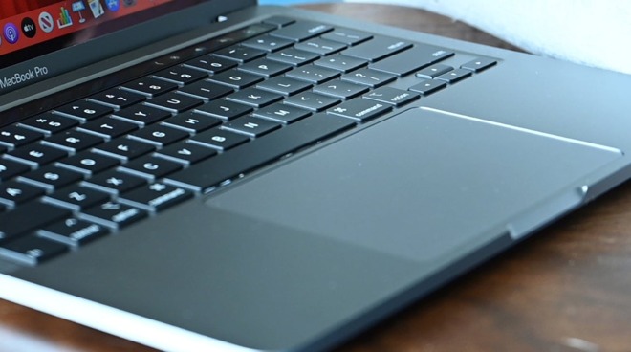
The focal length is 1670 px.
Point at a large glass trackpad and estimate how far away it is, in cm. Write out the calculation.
Position in the image: (419, 183)
Endpoints: (209, 206), (620, 154)
Size in pixels = √((620 - 209)² + (206 - 154)²) = 414 px
True size ≈ 15.1 cm
Distance from the camera = focal length · true size / size in pixels = 1670 · 15.1 / 414 = 60.9 cm
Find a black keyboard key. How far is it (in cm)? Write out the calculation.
Position in the image: (259, 152)
Endpoints: (169, 183), (351, 120)
Size in pixels = √((351 - 169)² + (183 - 120)²) = 193 px
True size ≈ 7.4 cm
Distance from the camera = focal length · true size / size in pixels = 1670 · 7.4 / 193 = 64.0 cm
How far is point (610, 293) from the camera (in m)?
0.573
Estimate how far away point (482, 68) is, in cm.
73.5
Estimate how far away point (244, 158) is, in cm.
64.1
